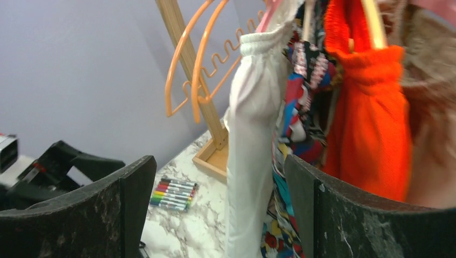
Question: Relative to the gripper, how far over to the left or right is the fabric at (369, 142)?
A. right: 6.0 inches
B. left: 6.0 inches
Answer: A

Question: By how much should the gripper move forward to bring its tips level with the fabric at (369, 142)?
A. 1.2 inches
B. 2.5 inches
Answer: B

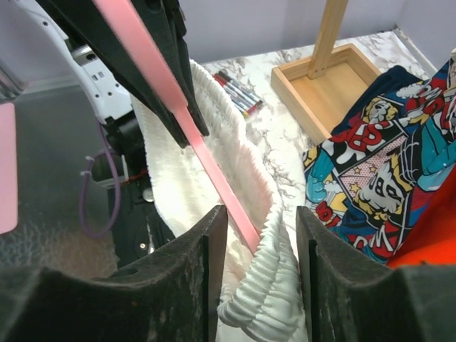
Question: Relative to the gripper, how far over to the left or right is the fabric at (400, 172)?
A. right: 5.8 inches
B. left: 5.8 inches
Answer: A

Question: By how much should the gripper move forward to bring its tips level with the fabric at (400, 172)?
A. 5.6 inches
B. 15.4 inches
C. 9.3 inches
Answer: A

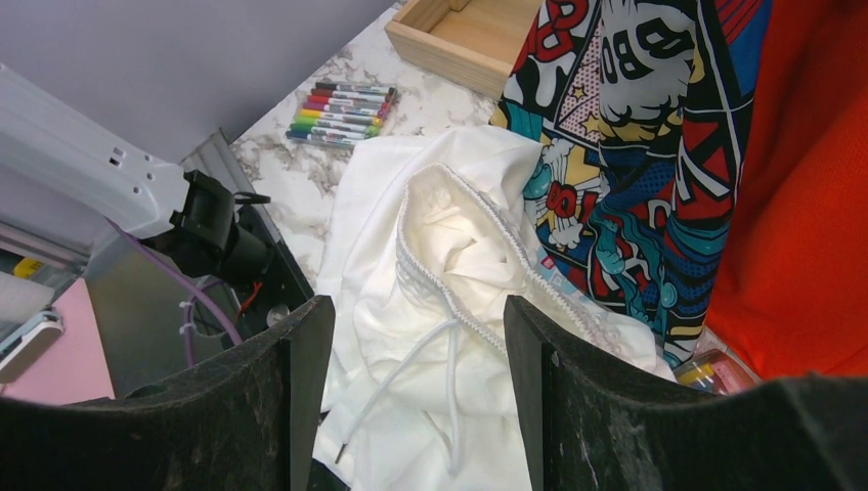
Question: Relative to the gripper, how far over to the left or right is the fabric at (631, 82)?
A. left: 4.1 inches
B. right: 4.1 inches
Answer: B

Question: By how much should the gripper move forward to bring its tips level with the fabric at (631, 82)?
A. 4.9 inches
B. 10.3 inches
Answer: A

